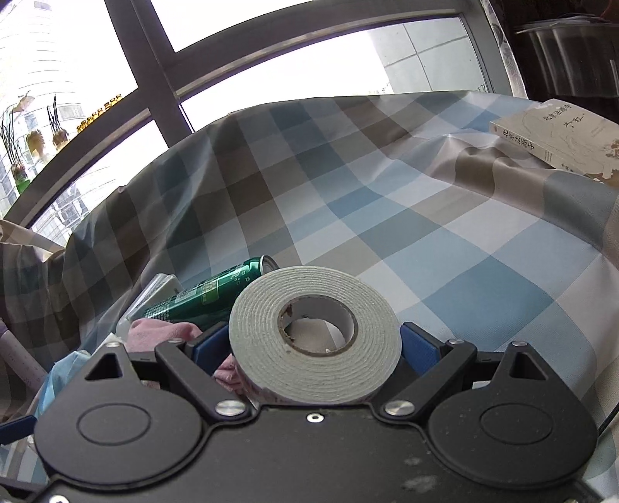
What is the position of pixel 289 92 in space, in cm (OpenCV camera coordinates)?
(-8.1, -46.6, 73.6)

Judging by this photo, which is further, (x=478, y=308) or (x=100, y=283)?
(x=100, y=283)

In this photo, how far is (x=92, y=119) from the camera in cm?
55.6

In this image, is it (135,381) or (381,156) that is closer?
(135,381)

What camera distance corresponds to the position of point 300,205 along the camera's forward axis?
0.41 metres

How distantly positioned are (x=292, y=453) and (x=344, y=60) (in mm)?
960

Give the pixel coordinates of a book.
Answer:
(557, 136)

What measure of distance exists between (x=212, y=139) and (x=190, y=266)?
0.23 metres

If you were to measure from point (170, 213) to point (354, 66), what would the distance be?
0.72m

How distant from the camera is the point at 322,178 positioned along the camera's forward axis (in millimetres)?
430

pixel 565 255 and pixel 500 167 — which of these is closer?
pixel 565 255

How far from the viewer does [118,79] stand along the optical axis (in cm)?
54.2

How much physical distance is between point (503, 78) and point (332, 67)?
2.239 ft

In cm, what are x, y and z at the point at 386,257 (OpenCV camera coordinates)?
(5.7, 0.2, 23.1)

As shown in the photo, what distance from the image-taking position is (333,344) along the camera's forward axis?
0.16 meters

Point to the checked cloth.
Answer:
[464,252]

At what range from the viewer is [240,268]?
0.21 metres

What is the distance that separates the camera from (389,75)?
854 mm

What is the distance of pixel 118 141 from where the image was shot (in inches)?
24.48
